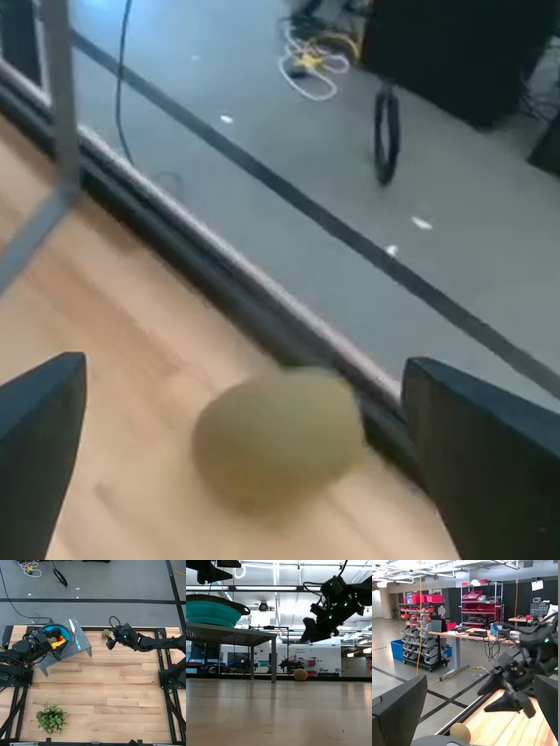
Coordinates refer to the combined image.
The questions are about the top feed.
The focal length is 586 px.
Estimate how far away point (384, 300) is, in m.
1.521
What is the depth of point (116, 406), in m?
0.272
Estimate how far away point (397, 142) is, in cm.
188.3
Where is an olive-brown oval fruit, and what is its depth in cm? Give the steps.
Location: (280, 435)
Endpoints: (204, 480), (354, 395)
Size in the image = √((354 - 204)² + (480 - 395)²) = 172 px
Physical size ≈ 7.3 cm
Distance = focal length × physical size / size in the image = 586 × 7.3 / 172 = 24.9 cm
